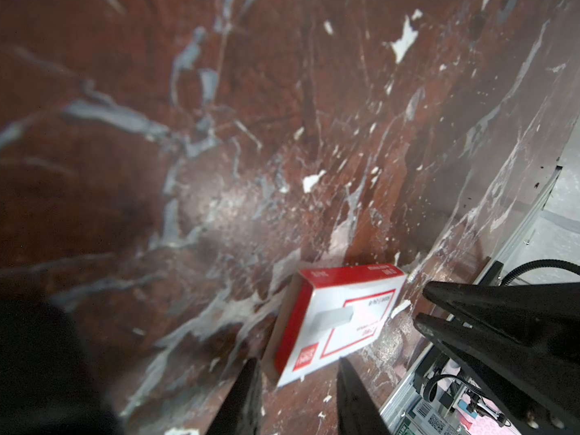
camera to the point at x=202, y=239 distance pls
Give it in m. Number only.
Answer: 0.066
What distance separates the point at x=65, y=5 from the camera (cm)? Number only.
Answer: 3.8
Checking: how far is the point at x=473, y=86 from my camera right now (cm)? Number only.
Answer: 12.5
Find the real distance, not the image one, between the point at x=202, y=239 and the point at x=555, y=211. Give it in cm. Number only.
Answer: 66.5
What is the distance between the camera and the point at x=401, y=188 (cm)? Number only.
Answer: 12.0
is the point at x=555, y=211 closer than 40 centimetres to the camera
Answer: No
